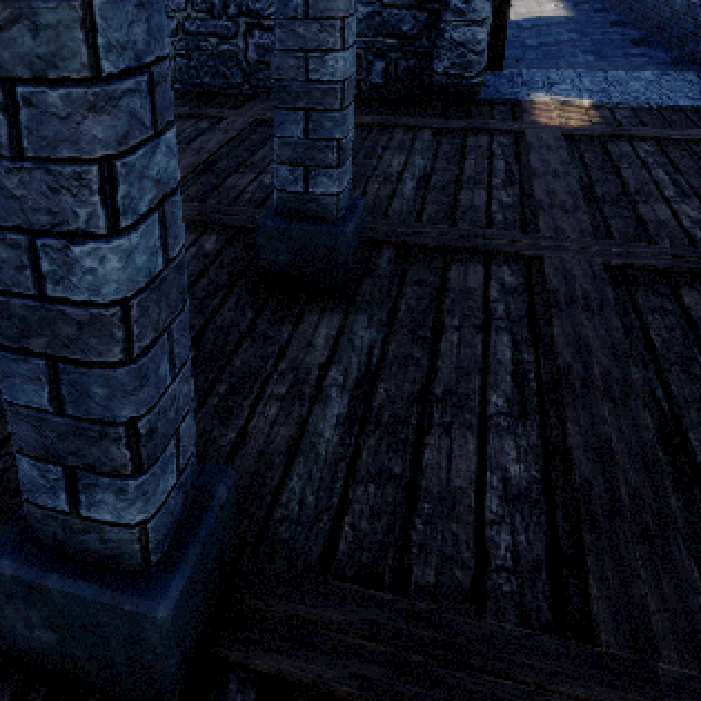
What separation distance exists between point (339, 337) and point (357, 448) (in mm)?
818

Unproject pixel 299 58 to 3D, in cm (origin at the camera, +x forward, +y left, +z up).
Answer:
(342, 25, 147)

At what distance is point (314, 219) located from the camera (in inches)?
153

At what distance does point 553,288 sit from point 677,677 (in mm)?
2255

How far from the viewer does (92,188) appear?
1.28m

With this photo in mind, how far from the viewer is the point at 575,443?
9.80 ft

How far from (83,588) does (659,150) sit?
6.27m

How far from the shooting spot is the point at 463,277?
4.25 meters

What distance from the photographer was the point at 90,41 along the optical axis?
1156mm

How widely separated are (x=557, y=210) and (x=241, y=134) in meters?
3.23

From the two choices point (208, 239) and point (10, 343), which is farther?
point (208, 239)

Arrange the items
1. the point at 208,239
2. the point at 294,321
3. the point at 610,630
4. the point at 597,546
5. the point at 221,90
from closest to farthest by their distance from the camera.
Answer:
1. the point at 610,630
2. the point at 597,546
3. the point at 294,321
4. the point at 208,239
5. the point at 221,90

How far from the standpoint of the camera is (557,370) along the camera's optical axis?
345cm

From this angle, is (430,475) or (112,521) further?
(430,475)

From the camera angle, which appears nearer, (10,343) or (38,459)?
(10,343)

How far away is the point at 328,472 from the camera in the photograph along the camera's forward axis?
110 inches

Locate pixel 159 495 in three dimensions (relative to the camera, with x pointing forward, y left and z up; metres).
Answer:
(1.78, 0.48, -0.35)

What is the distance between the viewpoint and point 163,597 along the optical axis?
70.4 inches

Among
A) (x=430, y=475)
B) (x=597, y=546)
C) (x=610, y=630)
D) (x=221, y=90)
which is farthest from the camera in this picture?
(x=221, y=90)

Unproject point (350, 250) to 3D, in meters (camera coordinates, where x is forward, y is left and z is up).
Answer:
(3.89, 0.01, 0.56)

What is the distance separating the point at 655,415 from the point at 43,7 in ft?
9.40

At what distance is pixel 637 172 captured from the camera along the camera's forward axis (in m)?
6.01

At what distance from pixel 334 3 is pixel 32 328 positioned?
2.51 m
